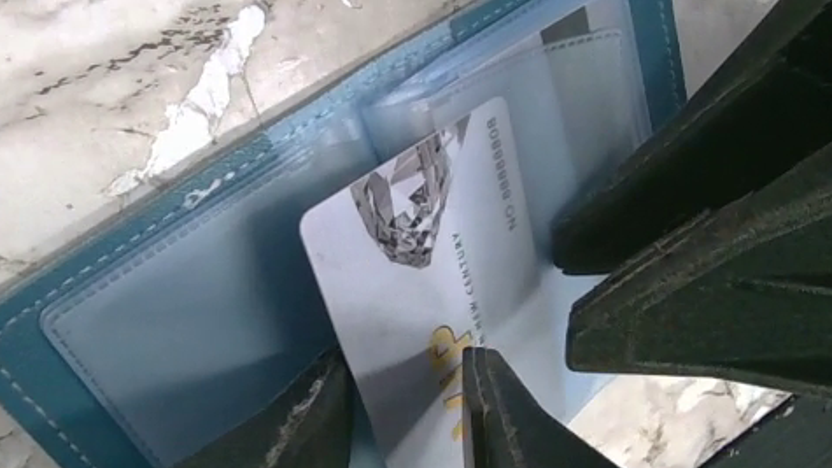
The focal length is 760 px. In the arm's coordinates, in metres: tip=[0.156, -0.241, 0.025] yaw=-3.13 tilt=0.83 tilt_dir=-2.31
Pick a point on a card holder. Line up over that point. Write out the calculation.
Card holder: at (148, 339)
Going straight down, the gripper lands at: (409, 363)
Error right in the picture ≈ -0.046 m
Error up in the picture ≈ 0.014 m
Picture right, in the arm's axes = (cos(yaw), sin(yaw)) = (cos(-3.13), sin(-3.13)) = (-1.000, -0.012)
Picture up, in the arm's axes = (-sin(yaw), cos(yaw)) = (0.012, -1.000)
Move = error right × picture right + error up × picture up = -0.046 × (-1.000, -0.012) + 0.014 × (0.012, -1.000) = (0.046, -0.013) m
Goal = tip + move = (0.156, -0.241) + (0.046, -0.013) = (0.202, -0.254) m
Length of the move = √(0.046² + (-0.013)²) = 0.048 m
Already lined up (within 0.02 m)? 0.048 ≥ 0.02, so no
